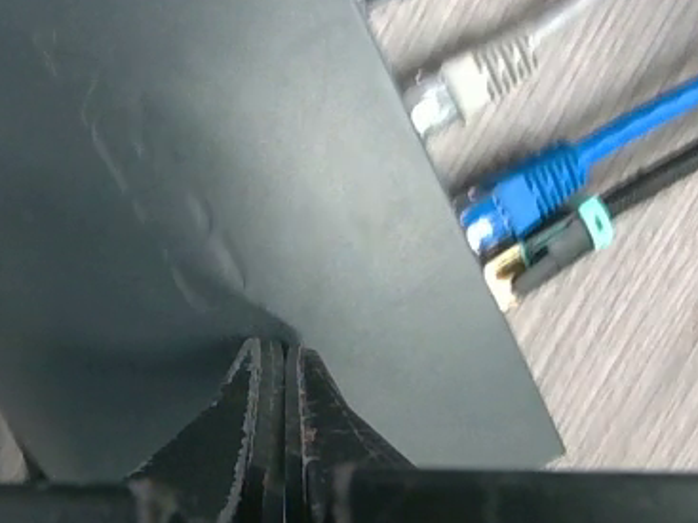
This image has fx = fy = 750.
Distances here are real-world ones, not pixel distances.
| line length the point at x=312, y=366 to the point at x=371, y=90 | 5.5 cm |
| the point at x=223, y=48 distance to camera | 13.6 cm |
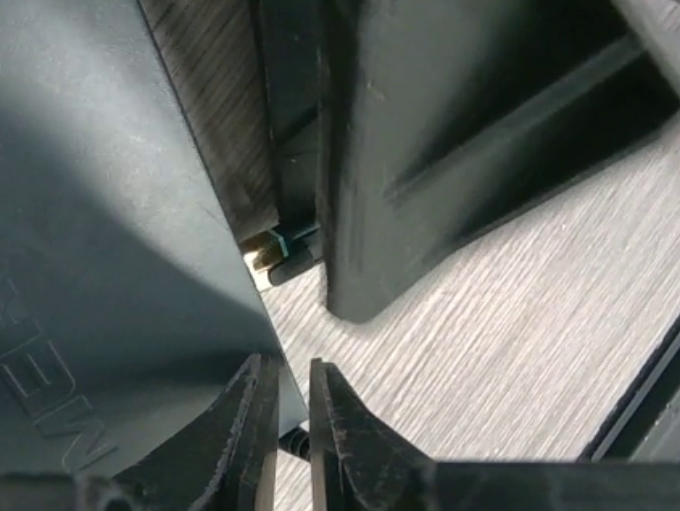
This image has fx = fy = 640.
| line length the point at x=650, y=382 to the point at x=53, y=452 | 28.1 cm |
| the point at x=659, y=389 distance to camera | 32.0 cm |
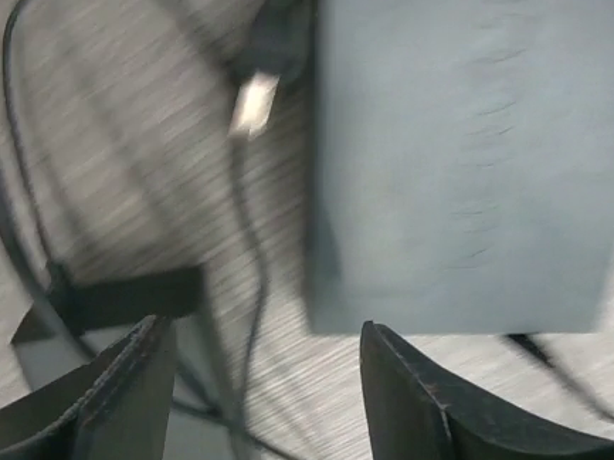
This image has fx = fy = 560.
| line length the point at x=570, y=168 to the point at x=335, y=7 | 8.3 cm |
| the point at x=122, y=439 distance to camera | 9.5 cm |
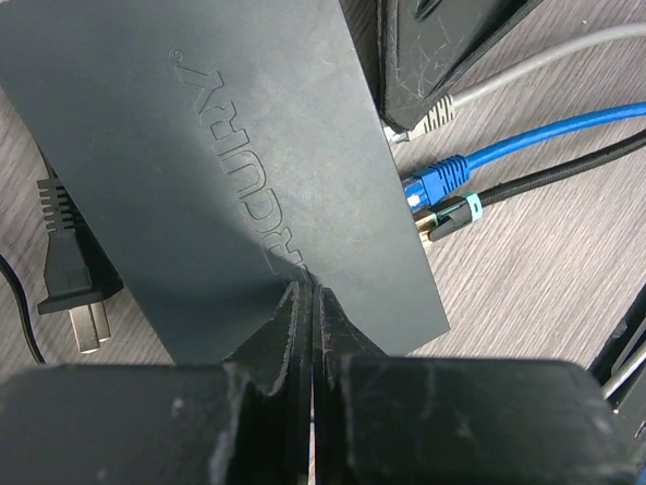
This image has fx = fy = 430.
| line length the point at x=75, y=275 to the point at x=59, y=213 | 1.9 cm |
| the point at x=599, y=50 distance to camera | 19.8 cm |
